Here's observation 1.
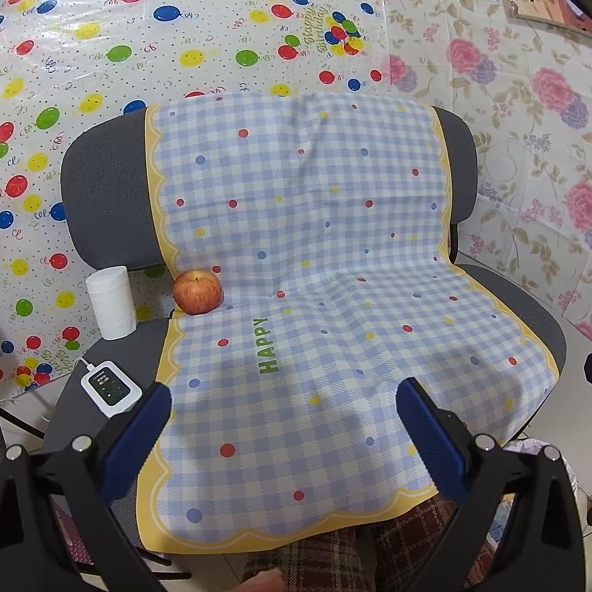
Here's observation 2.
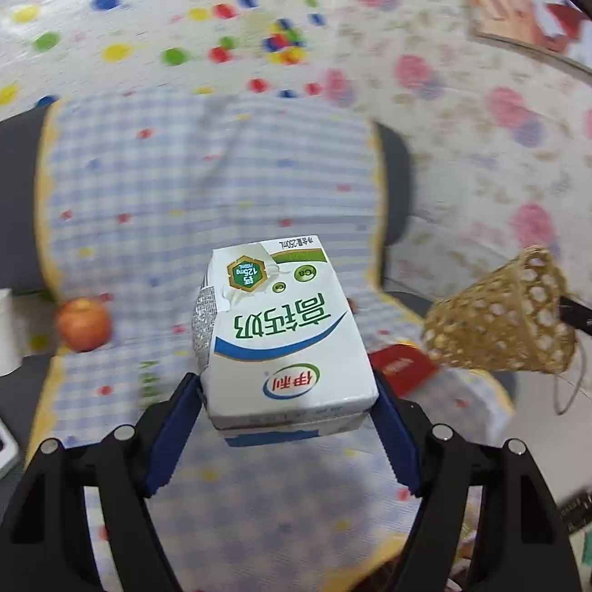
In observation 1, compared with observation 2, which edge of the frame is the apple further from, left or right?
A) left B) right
A) left
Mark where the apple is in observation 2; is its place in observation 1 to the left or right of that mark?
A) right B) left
A) right
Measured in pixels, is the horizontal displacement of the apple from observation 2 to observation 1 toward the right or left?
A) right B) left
A) right
